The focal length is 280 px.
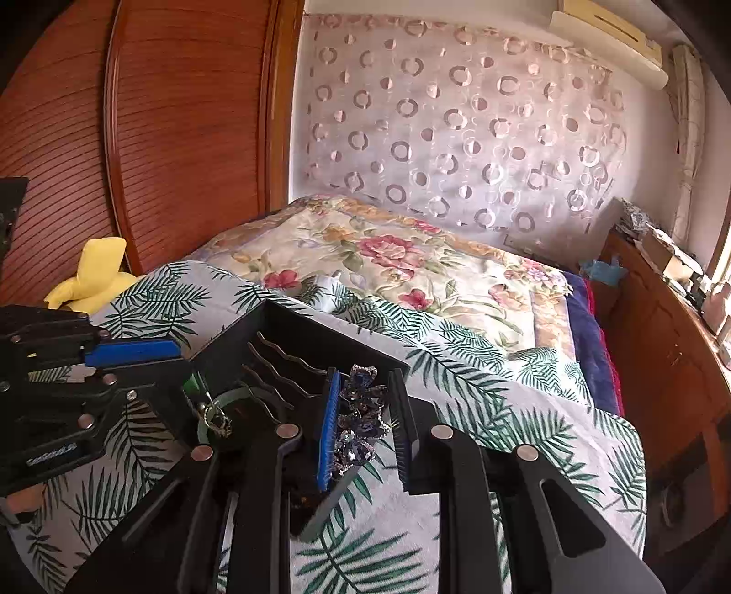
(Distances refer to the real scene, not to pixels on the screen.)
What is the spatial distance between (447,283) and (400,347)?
2.287 feet

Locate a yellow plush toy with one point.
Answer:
[96, 274]

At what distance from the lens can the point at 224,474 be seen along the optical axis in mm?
62

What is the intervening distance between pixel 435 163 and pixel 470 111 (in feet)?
1.49

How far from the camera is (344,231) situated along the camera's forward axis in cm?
112.0

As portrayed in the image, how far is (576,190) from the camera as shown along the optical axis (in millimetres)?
1330

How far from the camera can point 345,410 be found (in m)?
0.12

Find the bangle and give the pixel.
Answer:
[219,402]

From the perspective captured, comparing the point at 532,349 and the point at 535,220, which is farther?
the point at 535,220

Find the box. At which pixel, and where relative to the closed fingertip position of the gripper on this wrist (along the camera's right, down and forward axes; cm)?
(283, 320), offset (-6.4, -2.7, 8.4)

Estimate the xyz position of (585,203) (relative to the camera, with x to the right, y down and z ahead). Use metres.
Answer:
(1.470, -0.695, 1.338)

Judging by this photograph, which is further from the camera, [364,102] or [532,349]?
[364,102]

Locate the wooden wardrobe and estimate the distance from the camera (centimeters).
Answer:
(183, 137), 67.0 centimeters

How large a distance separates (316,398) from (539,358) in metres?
0.67

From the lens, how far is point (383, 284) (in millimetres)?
845

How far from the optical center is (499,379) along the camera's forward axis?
24.4 cm

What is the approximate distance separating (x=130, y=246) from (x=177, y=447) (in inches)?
32.52

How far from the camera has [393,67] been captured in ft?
4.45

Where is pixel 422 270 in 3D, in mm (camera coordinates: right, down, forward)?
(203, -132, 958)

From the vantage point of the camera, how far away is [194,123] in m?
0.68

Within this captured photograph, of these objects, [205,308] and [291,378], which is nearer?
[291,378]
